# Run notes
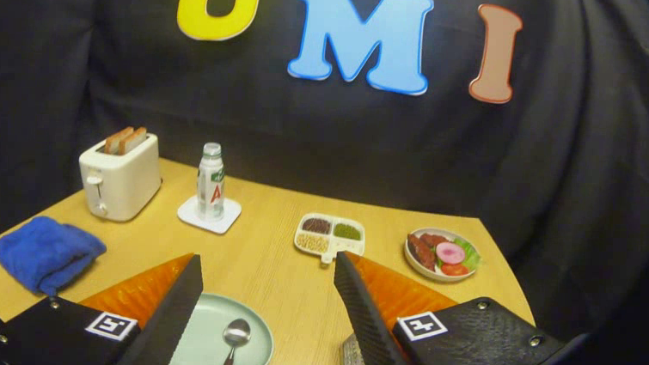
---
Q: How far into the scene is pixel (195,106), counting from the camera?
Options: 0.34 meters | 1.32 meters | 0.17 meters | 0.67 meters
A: 0.67 meters
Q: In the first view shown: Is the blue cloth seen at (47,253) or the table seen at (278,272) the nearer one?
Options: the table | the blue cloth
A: the blue cloth
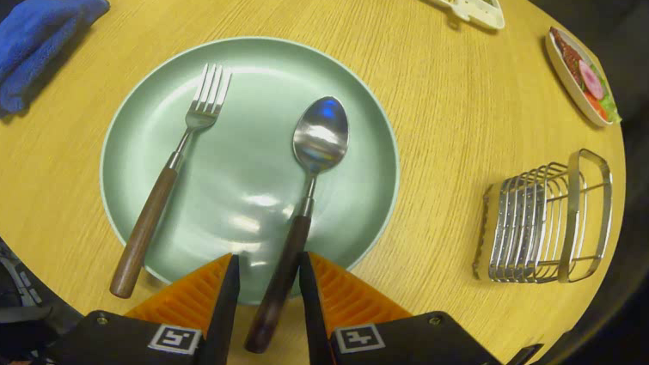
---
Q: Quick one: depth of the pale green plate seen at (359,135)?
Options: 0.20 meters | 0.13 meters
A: 0.20 meters
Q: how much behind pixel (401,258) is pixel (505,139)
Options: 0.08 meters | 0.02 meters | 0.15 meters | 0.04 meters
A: 0.04 meters
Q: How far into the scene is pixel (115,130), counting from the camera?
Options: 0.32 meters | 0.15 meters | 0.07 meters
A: 0.15 meters
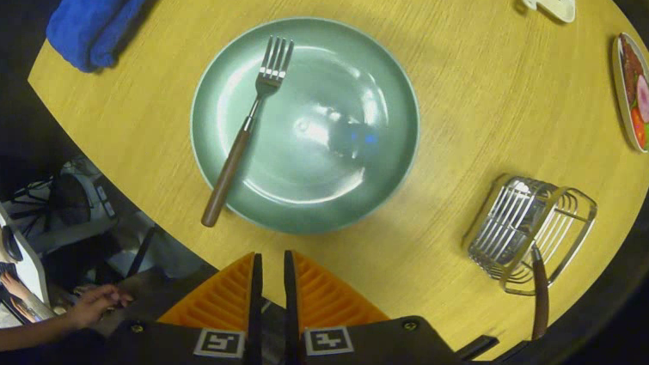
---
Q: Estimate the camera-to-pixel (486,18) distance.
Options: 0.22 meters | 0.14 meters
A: 0.22 meters
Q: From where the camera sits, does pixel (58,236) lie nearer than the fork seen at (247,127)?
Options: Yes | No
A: No
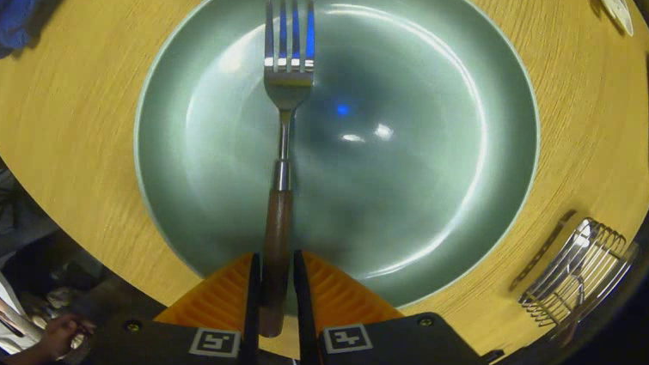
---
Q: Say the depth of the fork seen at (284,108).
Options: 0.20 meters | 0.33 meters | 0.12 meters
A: 0.12 meters
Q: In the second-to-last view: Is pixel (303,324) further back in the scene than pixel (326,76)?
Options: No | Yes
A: No
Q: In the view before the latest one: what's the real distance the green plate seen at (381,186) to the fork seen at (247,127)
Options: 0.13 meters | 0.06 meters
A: 0.13 meters
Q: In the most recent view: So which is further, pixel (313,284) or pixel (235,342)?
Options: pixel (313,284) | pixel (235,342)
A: pixel (313,284)
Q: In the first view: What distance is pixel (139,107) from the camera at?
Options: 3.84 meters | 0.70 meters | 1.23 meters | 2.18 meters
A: 0.70 meters
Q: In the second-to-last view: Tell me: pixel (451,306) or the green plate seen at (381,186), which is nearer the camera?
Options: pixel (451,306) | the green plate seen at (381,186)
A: the green plate seen at (381,186)
